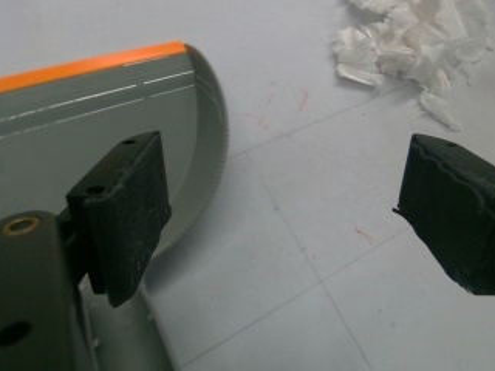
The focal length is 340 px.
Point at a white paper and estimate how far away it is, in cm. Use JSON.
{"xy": [419, 47], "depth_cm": 23.8}
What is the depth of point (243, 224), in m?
0.194
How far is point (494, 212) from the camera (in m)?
0.073
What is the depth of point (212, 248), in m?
0.185
